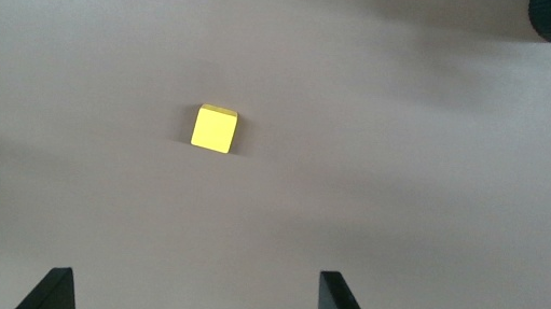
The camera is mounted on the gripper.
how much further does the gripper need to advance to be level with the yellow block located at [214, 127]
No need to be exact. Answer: approximately 15in
